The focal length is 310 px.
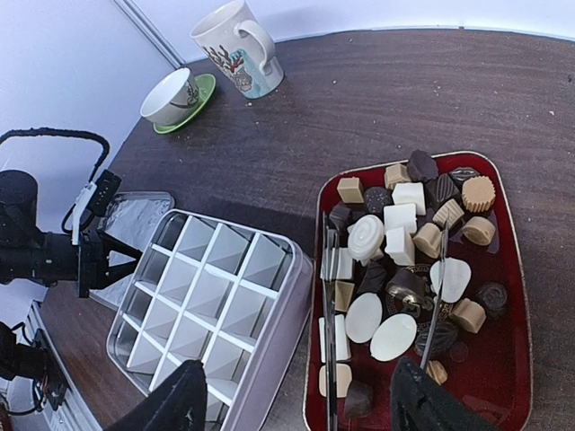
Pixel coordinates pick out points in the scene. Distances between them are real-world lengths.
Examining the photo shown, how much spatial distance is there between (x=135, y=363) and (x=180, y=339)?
6.9 centimetres

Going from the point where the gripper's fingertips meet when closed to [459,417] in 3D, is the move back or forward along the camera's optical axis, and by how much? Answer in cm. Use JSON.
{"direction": "back", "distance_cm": 3.9}

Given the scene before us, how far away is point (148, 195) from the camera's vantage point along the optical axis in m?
0.457

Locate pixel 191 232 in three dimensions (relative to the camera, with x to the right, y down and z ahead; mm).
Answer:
(-102, 19, 300)

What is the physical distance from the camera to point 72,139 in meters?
0.566

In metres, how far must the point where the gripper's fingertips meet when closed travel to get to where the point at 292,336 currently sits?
0.155

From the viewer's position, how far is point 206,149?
1.453 ft

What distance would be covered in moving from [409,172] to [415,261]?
0.076 m

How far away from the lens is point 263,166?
0.368 metres

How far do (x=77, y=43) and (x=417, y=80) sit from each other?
28.32 inches

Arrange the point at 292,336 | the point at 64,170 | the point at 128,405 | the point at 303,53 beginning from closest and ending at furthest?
the point at 292,336, the point at 128,405, the point at 303,53, the point at 64,170

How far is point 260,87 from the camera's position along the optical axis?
1.415 ft

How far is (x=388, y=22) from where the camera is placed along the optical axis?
41.7 centimetres

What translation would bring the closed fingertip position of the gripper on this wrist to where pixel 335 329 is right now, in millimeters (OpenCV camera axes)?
(31, 34, 127)

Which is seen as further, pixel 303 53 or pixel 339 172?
pixel 303 53

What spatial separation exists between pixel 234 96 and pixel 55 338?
559 millimetres

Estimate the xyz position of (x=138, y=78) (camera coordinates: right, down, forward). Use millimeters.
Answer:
(-399, -352, 673)

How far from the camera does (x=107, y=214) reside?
0.502m

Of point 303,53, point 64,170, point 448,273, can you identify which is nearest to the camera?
point 448,273

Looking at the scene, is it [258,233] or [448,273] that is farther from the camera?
[258,233]

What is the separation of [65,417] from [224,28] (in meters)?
0.633

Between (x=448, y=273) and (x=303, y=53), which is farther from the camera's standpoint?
(x=303, y=53)

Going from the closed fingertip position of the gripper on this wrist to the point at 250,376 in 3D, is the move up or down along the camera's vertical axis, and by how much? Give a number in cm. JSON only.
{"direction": "down", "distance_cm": 6.4}

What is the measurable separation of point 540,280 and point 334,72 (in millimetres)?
364

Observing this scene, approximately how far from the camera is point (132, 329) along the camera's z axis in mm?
285

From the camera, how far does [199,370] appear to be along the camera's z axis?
9.2 cm

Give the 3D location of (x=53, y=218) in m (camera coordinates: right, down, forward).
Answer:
(-0.549, 0.011, 0.553)
